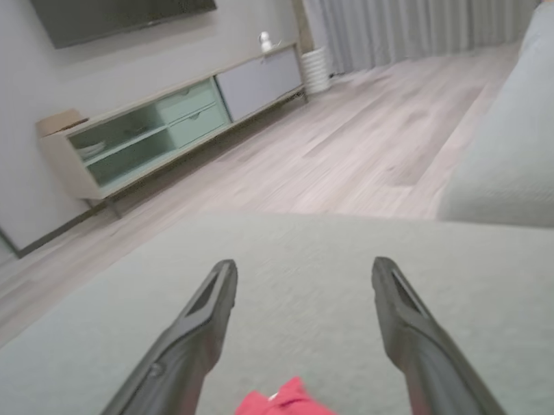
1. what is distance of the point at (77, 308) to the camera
436 millimetres
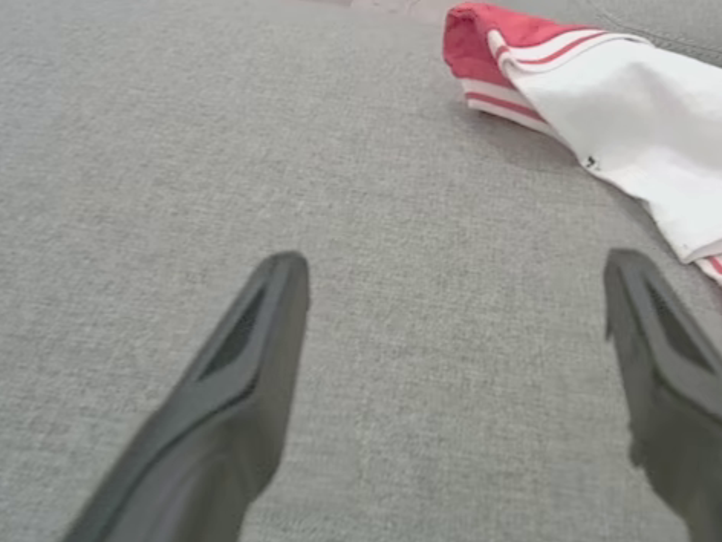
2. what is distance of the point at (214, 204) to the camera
253 millimetres
